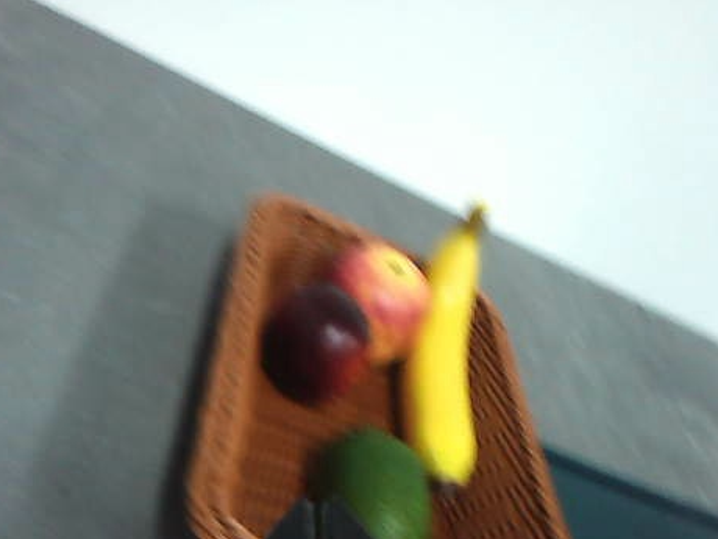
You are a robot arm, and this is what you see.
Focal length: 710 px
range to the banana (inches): 16
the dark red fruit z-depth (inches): 15
